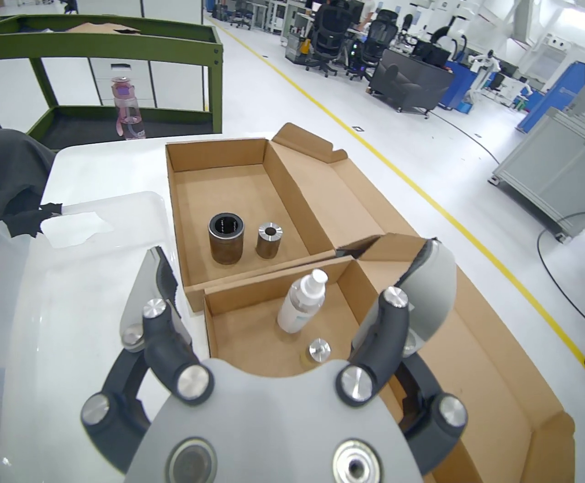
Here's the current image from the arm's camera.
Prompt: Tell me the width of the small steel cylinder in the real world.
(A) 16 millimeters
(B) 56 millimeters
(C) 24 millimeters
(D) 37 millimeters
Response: D

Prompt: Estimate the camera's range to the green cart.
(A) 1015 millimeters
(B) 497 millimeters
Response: B

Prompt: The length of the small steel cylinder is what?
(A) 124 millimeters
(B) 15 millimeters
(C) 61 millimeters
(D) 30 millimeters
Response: C

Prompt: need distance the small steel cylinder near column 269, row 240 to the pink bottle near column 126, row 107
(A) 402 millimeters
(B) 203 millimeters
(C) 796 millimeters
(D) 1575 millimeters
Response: C

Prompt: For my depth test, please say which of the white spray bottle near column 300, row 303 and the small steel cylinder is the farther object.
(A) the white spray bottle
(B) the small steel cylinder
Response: B

